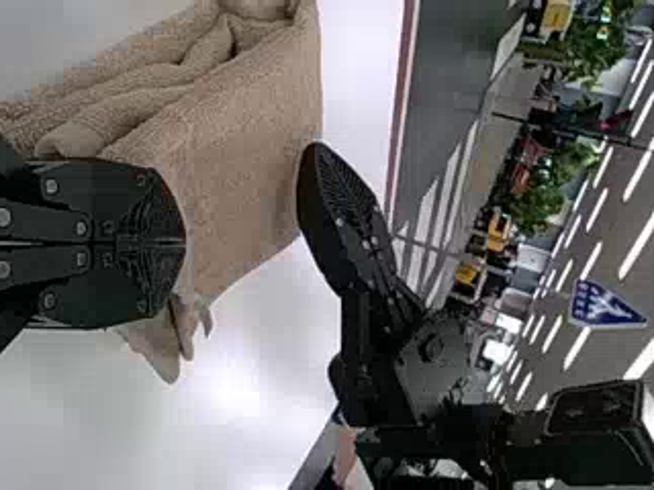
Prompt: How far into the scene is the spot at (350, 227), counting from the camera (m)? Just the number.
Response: 0.275

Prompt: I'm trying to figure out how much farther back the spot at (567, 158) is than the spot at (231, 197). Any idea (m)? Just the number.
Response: 9.137

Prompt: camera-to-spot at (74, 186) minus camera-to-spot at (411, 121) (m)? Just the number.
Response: -3.278

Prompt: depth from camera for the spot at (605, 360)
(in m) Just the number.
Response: 5.586

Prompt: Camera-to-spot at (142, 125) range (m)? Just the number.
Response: 0.202

